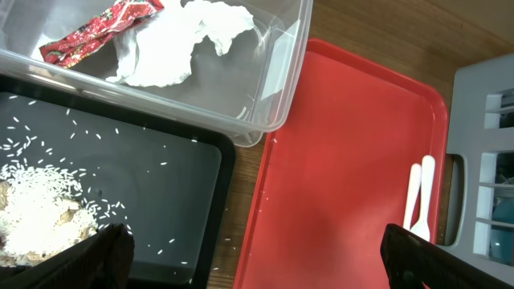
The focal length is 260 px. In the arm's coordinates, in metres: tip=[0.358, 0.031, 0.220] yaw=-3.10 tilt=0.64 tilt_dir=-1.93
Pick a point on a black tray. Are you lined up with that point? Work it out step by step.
Black tray: pixel (172, 193)
Going straight down, the gripper lands at: (204, 196)
Error right in the picture ≈ -0.037 m
Error up in the picture ≈ 0.003 m
Picture right, in the arm's axes = (cos(yaw), sin(yaw)) = (cos(-3.10), sin(-3.10)) = (-0.999, -0.042)
Picture up, in the arm's axes = (-sin(yaw), cos(yaw)) = (0.042, -0.999)
Move = error right · picture right + error up · picture up = -0.037 · (-0.999, -0.042) + 0.003 · (0.042, -0.999) = (0.037, -0.001) m
Goal = tip + move = (0.358, 0.031) + (0.037, -0.001) = (0.395, 0.030) m
Length of the move = √(0.037² + (-0.001)²) = 0.037 m
Lined up (within 0.02 m)? 0.037 ≥ 0.02, so no
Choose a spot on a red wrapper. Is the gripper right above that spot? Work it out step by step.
Red wrapper: pixel (63, 52)
Going straight down, the gripper lands at: (204, 196)
Error right in the picture ≈ -0.150 m
Error up in the picture ≈ 0.147 m
Picture right, in the arm's axes = (cos(yaw), sin(yaw)) = (cos(-3.10), sin(-3.10)) = (-0.999, -0.042)
Picture up, in the arm's axes = (-sin(yaw), cos(yaw)) = (0.042, -0.999)
Move = error right · picture right + error up · picture up = -0.150 · (-0.999, -0.042) + 0.147 · (0.042, -0.999) = (0.156, -0.141) m
Goal = tip + move = (0.358, 0.031) + (0.156, -0.141) = (0.514, -0.110) m
Length of the move = √(0.156² + (-0.141)²) = 0.210 m
Lined up (within 0.02 m)? 0.210 ≥ 0.02, so no
